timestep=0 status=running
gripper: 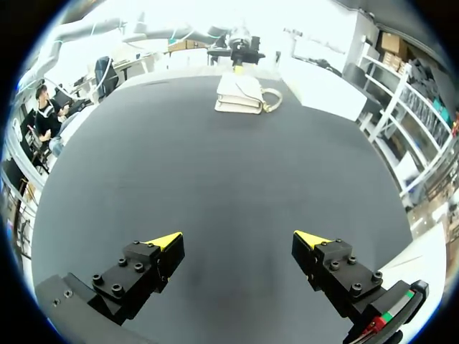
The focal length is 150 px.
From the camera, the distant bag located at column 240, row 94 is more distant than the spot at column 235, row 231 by 155 millimeters.
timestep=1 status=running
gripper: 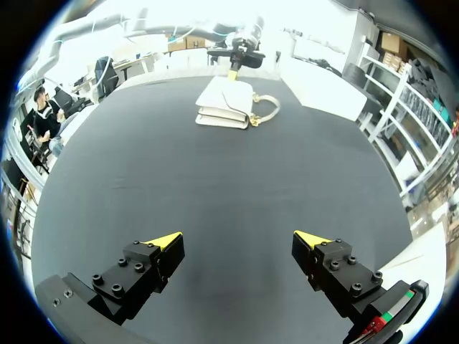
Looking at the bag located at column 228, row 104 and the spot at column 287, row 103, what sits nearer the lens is the bag located at column 228, row 104.
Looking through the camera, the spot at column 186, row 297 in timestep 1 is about 154 millimeters away.
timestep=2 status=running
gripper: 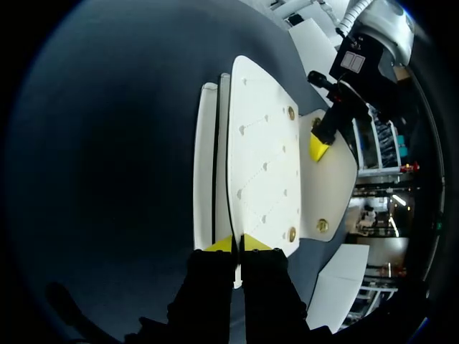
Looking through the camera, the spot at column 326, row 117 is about 155 millimeters away.
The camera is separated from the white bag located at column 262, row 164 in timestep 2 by 131 millimeters.
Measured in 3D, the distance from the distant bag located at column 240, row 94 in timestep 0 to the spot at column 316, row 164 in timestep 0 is 273 millimeters.
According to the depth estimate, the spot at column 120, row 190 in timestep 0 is 236 millimeters from the camera.
